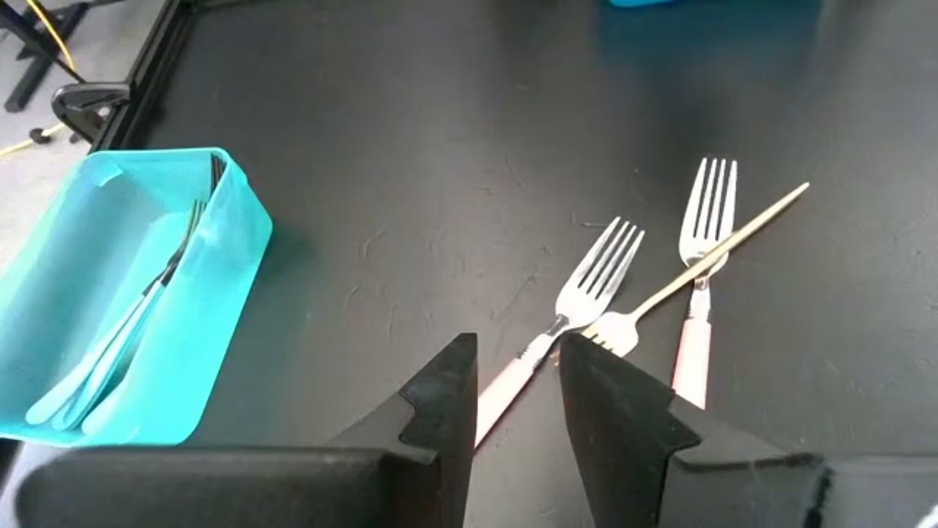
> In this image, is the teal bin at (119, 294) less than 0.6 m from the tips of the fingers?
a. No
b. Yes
b
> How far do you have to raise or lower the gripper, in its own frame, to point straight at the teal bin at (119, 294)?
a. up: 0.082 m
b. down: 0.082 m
b
